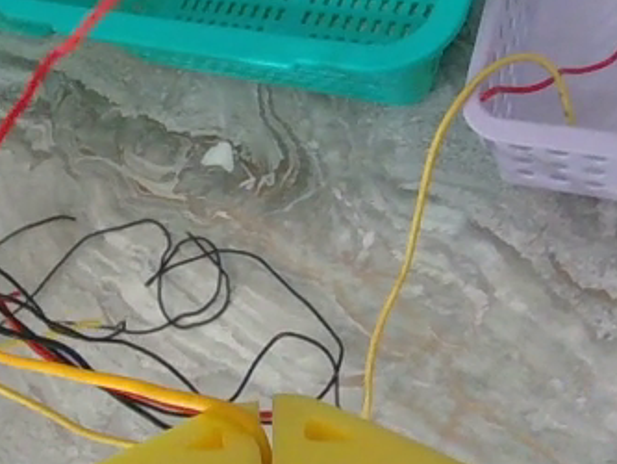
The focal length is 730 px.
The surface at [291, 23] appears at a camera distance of 43.2 cm.
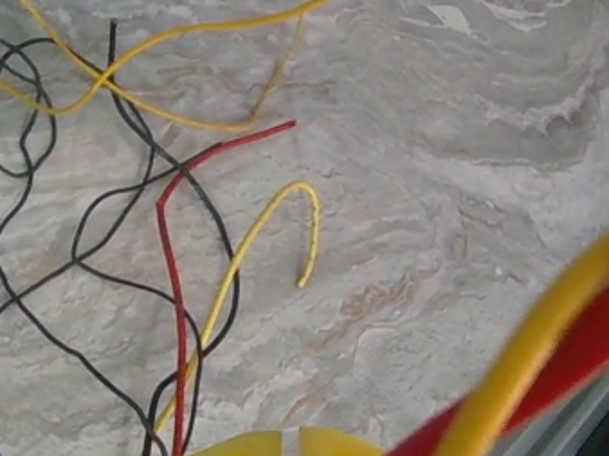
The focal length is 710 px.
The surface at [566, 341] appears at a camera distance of 4.5 cm.
